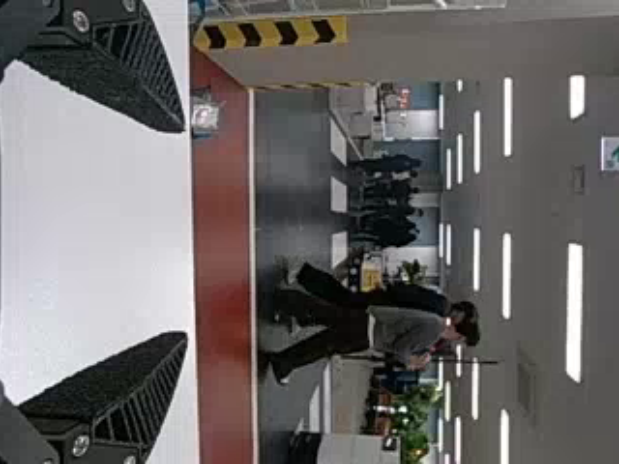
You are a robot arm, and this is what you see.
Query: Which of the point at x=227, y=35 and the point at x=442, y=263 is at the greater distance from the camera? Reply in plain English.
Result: For the point at x=227, y=35 versus the point at x=442, y=263, the deeper object is the point at x=442, y=263.
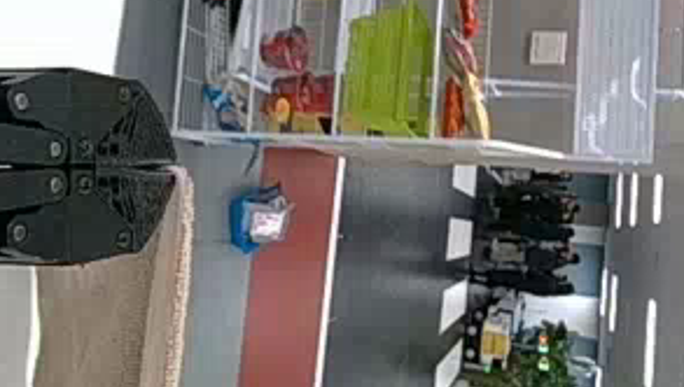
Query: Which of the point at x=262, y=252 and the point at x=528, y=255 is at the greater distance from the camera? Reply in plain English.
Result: For the point at x=262, y=252 versus the point at x=528, y=255, the deeper object is the point at x=528, y=255.
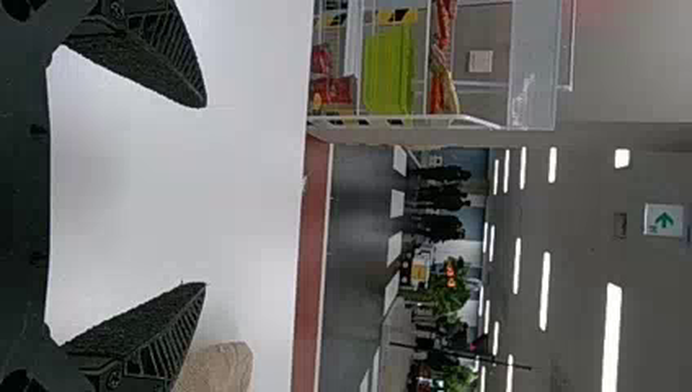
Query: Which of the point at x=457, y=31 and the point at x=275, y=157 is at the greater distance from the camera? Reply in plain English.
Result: For the point at x=457, y=31 versus the point at x=275, y=157, the deeper object is the point at x=457, y=31.
